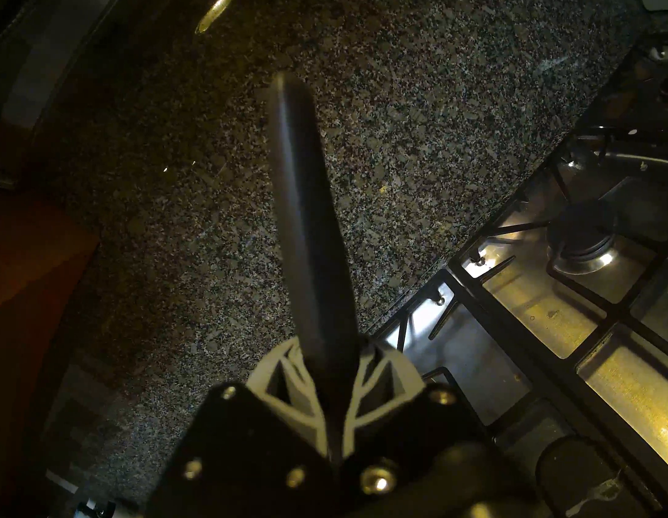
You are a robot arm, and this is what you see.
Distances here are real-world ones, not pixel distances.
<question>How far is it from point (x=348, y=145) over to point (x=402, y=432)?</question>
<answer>It comes to 418 millimeters.</answer>
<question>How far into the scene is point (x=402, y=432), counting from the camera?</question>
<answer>Somewhere near 66 millimeters.</answer>
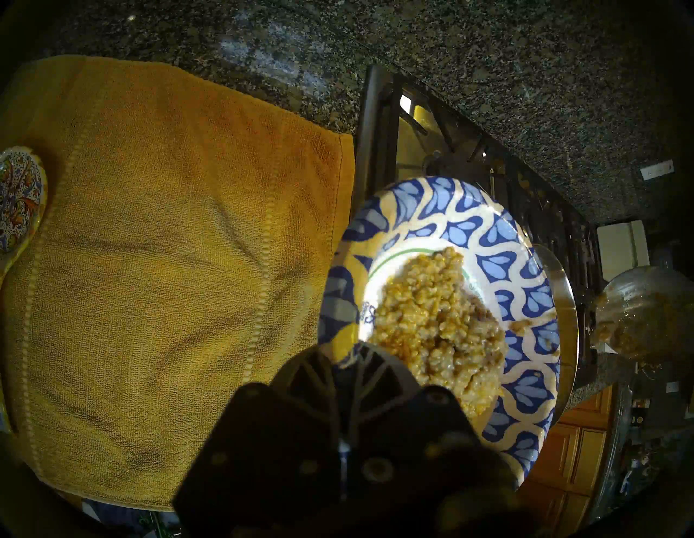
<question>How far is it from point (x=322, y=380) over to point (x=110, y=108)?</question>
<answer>It comes to 311 millimeters.</answer>
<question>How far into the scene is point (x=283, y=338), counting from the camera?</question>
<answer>Somewhere near 250 millimeters.</answer>
